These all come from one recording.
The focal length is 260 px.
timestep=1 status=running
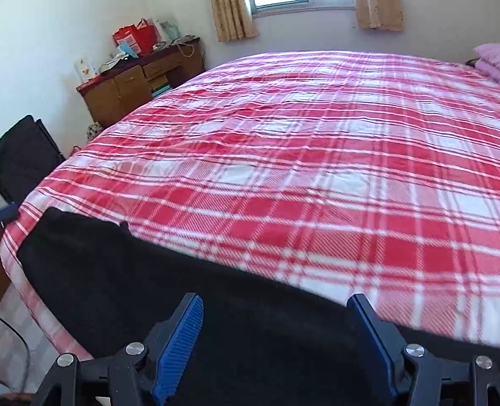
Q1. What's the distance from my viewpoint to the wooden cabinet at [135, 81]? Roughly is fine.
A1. Around 1861 millimetres.

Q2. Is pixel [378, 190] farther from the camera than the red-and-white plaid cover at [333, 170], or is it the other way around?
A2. The red-and-white plaid cover at [333, 170].

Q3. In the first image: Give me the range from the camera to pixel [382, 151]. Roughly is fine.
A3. Around 357 millimetres.

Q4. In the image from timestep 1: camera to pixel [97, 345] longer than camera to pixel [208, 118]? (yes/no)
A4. No.

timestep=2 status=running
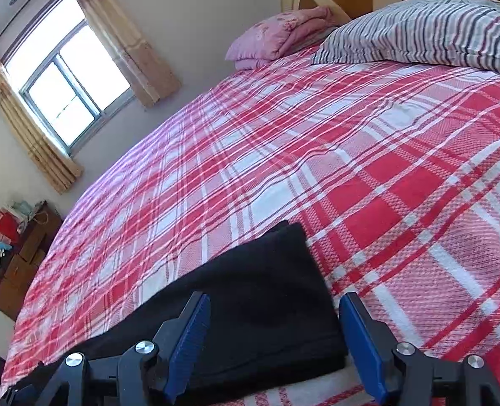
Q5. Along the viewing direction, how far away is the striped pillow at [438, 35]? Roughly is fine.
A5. Around 271 millimetres.

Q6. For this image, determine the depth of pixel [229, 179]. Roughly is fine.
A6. Around 387 millimetres.

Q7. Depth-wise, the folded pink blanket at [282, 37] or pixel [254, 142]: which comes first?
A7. Pixel [254, 142].

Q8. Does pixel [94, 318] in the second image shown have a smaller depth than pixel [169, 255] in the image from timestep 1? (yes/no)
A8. No.

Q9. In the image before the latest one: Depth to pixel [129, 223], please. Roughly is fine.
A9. Around 357 millimetres.

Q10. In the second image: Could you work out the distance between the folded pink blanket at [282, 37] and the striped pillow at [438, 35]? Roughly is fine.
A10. Around 793 millimetres.

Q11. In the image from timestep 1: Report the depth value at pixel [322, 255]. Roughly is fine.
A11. Around 241 millimetres.

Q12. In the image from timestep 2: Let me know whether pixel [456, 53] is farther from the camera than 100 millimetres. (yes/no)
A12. Yes.

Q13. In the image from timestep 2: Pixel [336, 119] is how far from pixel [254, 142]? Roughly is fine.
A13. Around 168 millimetres.

